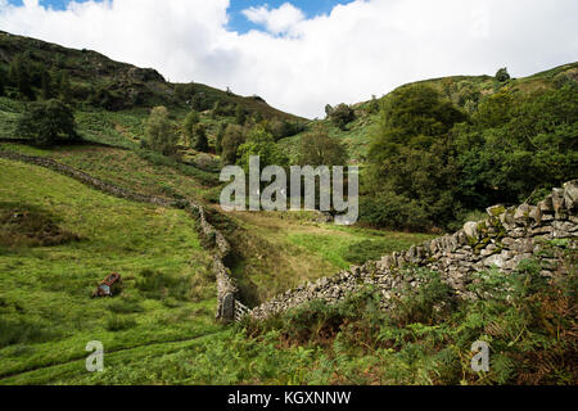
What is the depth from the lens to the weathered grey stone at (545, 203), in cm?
397.9
